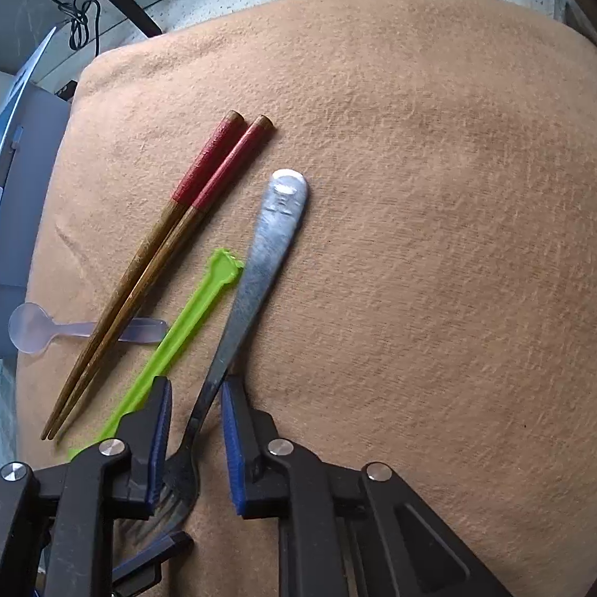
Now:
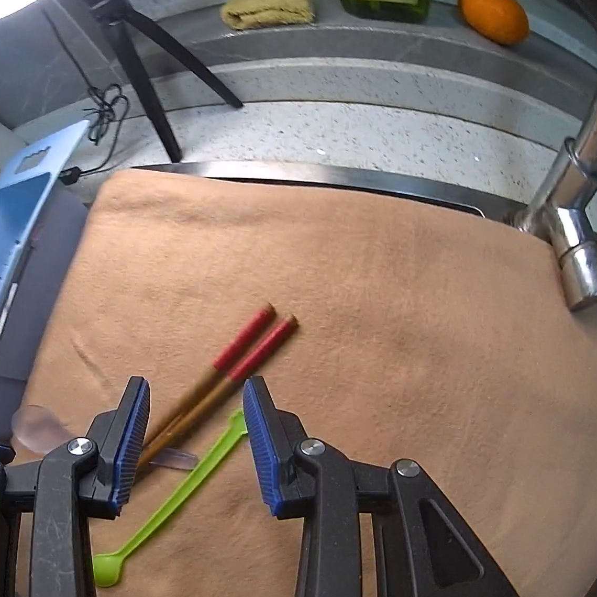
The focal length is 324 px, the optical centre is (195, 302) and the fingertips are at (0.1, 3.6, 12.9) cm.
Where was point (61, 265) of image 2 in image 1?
[49, 162]
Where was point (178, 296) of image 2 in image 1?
[143, 142]
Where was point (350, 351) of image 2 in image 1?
[350, 145]
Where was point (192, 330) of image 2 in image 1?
[158, 171]
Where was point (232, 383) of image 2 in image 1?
[198, 213]
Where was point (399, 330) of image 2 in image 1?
[414, 106]
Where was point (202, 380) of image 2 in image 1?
[161, 220]
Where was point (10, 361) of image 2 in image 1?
[7, 267]
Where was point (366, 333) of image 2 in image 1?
[369, 119]
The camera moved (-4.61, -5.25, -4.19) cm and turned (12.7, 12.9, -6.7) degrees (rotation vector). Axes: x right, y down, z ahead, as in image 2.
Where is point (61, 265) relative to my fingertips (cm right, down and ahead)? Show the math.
In image 1: (49, 162)
Lens distortion: too large to triangulate
Estimated depth: about 27.2 cm
Right of the camera: about -12.1 cm
Down from the camera: about -3.3 cm
Offset = (right, down, depth) - fingertips = (-12.1, -3.3, 27.2) - (0.1, 3.6, 12.9) = (-12.2, -6.9, 14.3) cm
Would closing now pinch that exact spot? no
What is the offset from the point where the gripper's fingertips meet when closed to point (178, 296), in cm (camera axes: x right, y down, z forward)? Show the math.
In image 1: (143, 142)
Lens distortion: large, but it has little effect on this depth
With the camera's turn undone = (143, 142) rotated by (-12.7, -12.9, 6.7) degrees = (87, 209)
Parallax in x = 87 - 178 = -91 px
Pixels from centre = 87 - 195 = -108 px
Depth = (focal length * move right - pixels from centre * move ahead) / parallax = (324 * (-4.61) - (-108) * (-4.19)) / (-91) = (-1493.64 - 452.52) / (-91) = -1946.16 / (-91) = 21.4 cm
Right of the camera = (x - centre x) * depth / focal length = (178 - 195) * 21.4 / 324 = -1.1 cm
Down from the camera = (y - centre y) * depth / focal length = (296 - 302) * 21.4 / 324 = -0.4 cm
Offset = (right, down, depth) - fingertips = (-1.1, -0.4, 21.4) - (0.1, 3.6, 12.9) = (-1.2, -4.0, 8.5) cm
Would closing now pinch that exact spot? no
